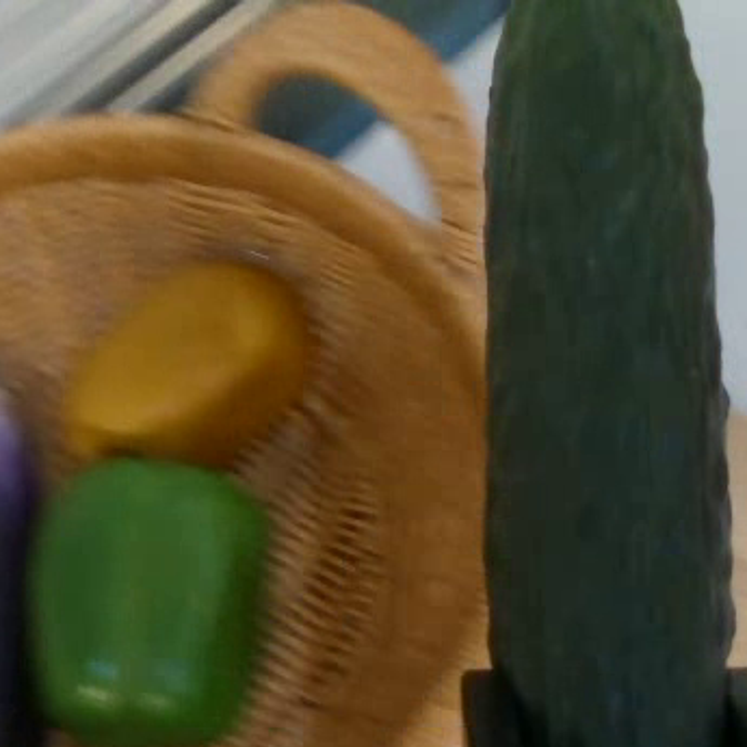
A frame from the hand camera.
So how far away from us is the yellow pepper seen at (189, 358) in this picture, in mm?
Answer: about 402 millimetres
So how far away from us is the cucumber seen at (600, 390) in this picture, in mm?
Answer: about 151 millimetres
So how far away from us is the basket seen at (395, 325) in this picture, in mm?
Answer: about 412 millimetres
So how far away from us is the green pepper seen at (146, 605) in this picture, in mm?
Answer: about 364 millimetres
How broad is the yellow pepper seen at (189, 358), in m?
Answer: about 0.071 metres
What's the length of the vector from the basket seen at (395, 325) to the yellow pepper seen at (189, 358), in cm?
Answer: about 6.5 centimetres
